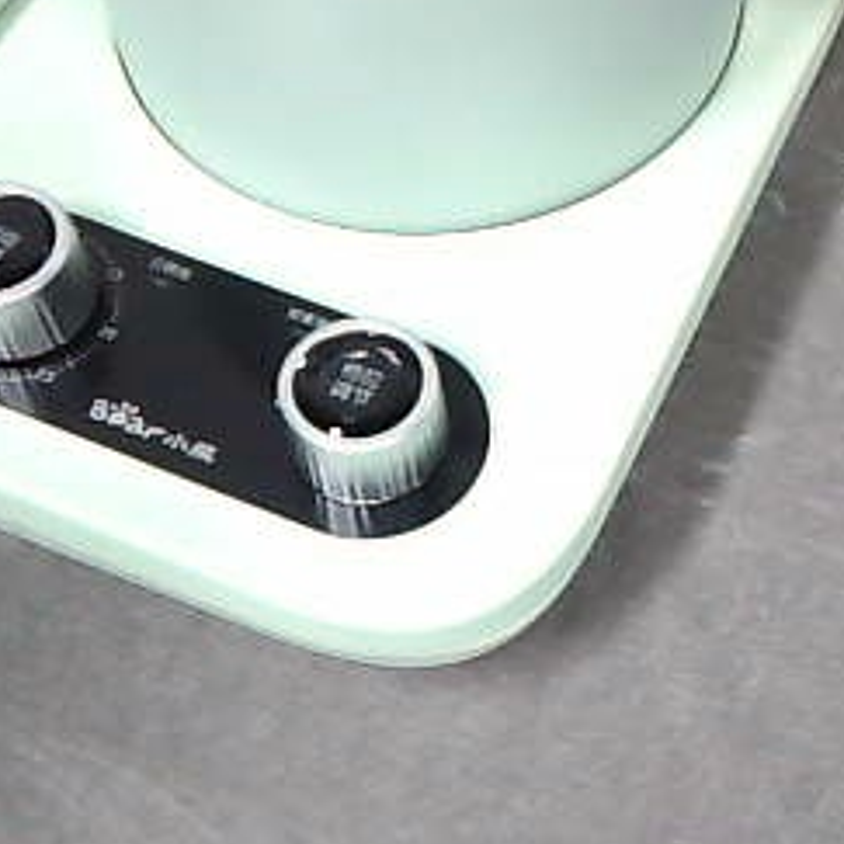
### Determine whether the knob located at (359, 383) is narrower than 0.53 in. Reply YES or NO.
NO

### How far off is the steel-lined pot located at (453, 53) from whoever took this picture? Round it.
roughly 12 in

